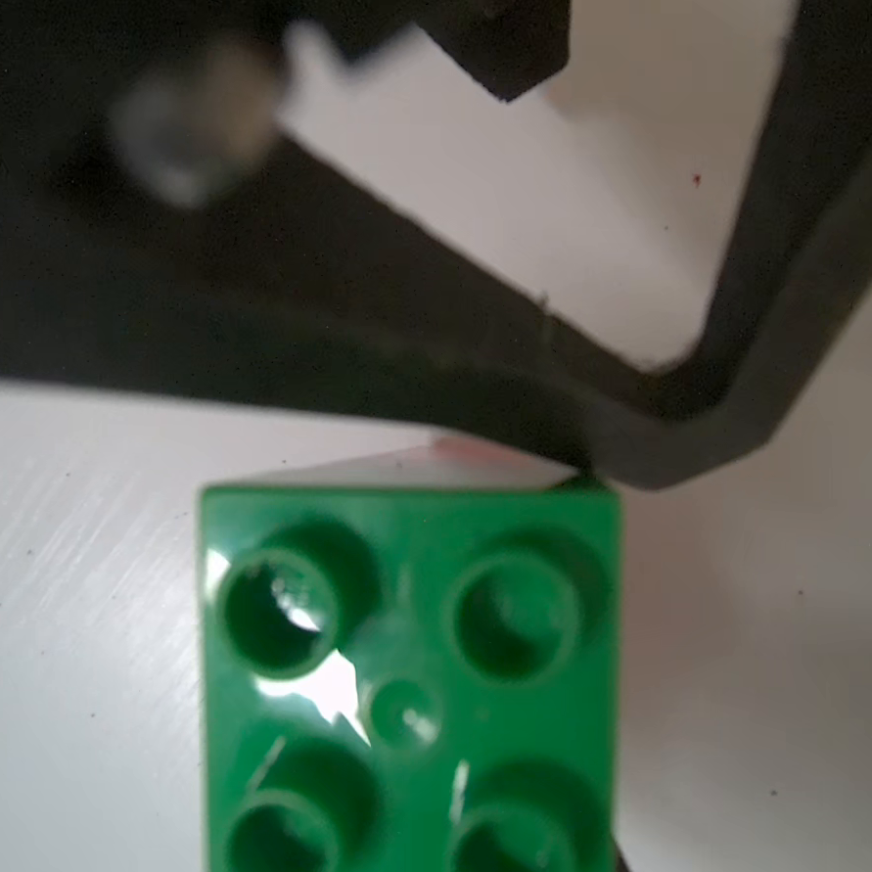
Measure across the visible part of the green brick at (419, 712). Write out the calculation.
Actual size ≈ 3.7 cm
Edges: (204, 712), (615, 712)
Size in pixels = 615 - 204 = 411 px
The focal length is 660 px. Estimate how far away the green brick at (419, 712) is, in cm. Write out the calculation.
Distance from the camera = focal length * actual size / size in pixels = 660 * 3.7 / 411 = 5.9 cm
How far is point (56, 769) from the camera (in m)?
0.152
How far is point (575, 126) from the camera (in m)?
0.149
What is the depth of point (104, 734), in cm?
15.1
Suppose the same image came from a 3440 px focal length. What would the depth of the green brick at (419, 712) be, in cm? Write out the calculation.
Distance from the camera = focal length * actual size / size in pixels = 3440 * 3.7 / 411 = 31.0 cm
